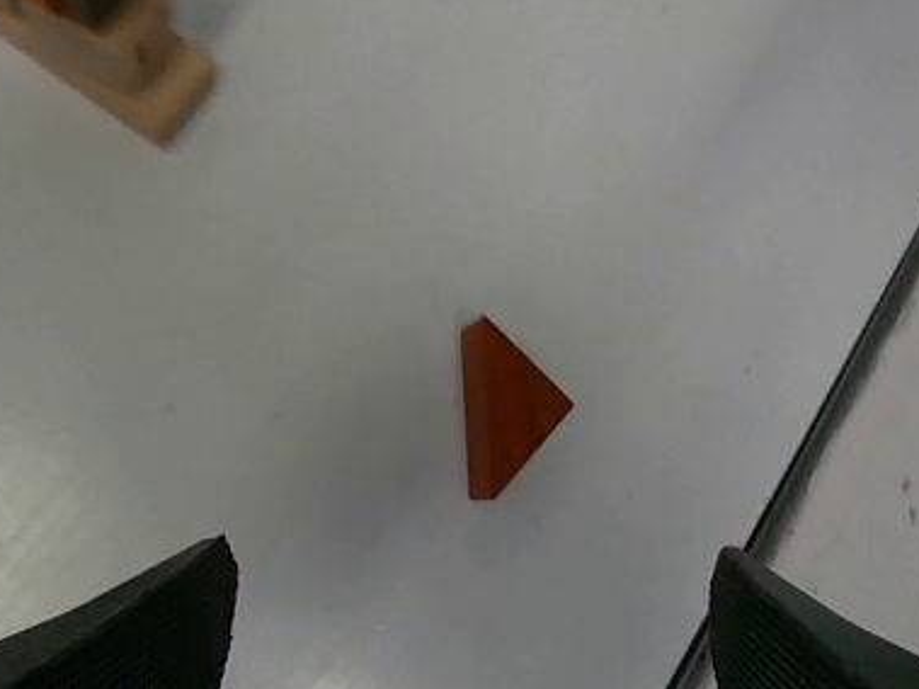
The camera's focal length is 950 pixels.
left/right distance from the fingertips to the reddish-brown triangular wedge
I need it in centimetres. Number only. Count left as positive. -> -0.8
